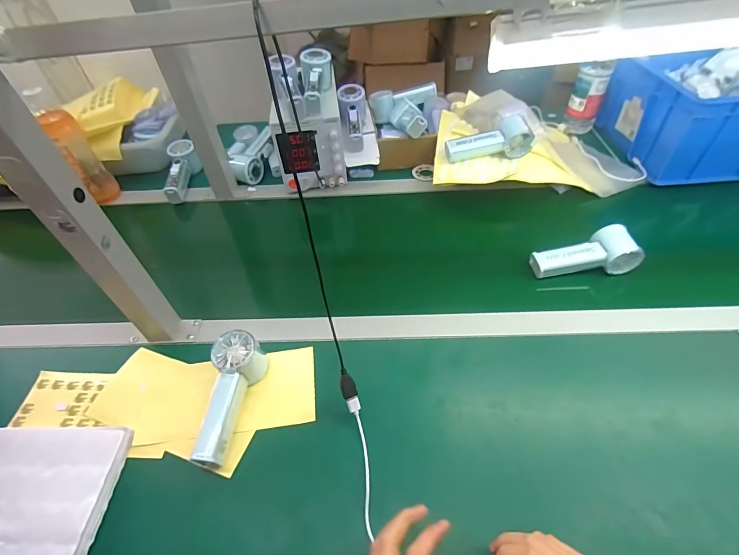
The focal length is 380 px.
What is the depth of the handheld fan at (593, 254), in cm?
58.9
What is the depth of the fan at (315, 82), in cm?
70.1
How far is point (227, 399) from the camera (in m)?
0.435
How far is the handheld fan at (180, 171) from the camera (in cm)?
81.5
